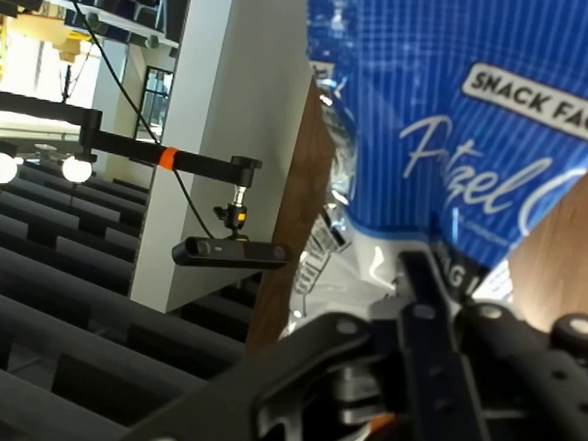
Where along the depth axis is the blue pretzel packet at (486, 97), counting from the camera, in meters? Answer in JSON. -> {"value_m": 0.117}
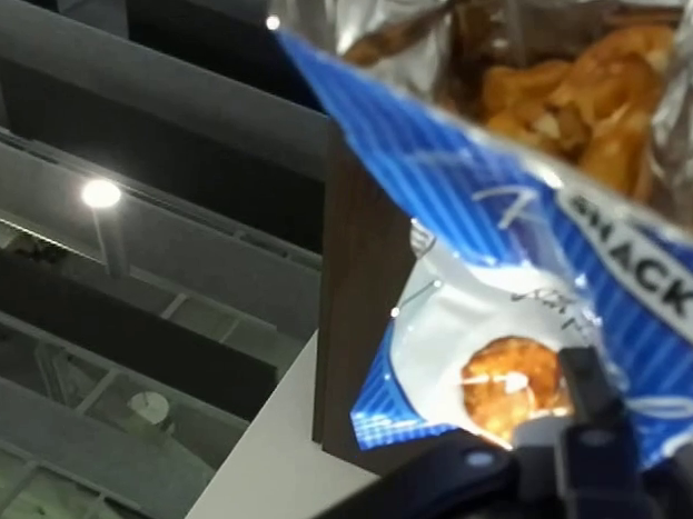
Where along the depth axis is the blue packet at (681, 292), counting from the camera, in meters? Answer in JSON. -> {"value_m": 0.115}
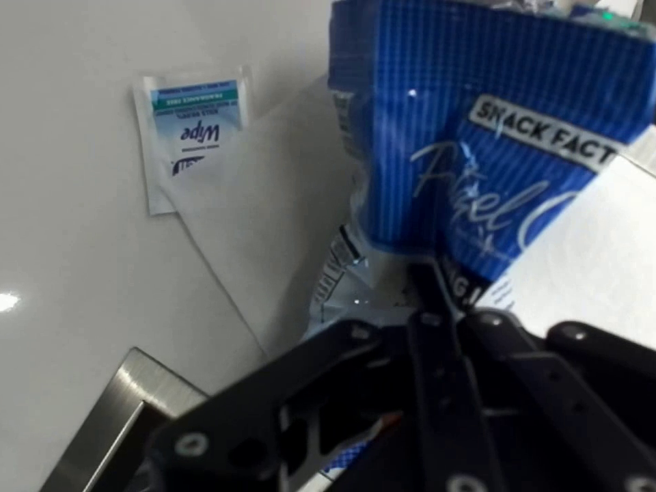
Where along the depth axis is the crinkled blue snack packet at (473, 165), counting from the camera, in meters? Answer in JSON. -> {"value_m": 0.122}
